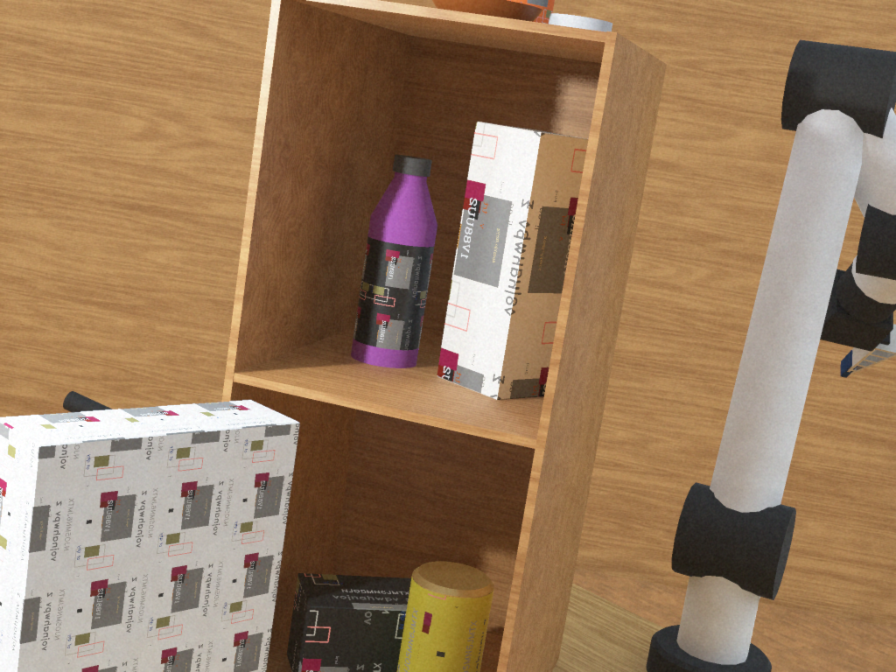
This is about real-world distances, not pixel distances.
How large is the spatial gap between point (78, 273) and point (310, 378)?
291.0 cm

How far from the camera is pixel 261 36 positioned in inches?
138.04

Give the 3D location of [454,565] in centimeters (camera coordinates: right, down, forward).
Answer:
(0.5, 18.7, 103.3)

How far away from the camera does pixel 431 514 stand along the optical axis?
1.21 m

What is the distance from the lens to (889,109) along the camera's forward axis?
1.17 m

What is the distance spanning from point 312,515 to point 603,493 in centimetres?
254.3

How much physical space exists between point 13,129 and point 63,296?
0.49m

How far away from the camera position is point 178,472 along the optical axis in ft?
2.54

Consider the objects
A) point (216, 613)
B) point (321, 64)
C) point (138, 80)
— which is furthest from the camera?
point (138, 80)

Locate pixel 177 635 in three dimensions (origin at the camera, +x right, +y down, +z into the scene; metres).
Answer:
(-0.171, 0.190, 0.805)

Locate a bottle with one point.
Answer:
(396,269)

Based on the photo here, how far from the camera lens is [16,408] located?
3.77 meters

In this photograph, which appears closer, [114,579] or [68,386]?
[114,579]

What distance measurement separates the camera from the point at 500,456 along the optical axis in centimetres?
118.7

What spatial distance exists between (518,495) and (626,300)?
7.822ft

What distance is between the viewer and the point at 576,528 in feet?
3.70

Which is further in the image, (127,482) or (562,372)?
(562,372)

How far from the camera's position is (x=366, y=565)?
1.24 meters
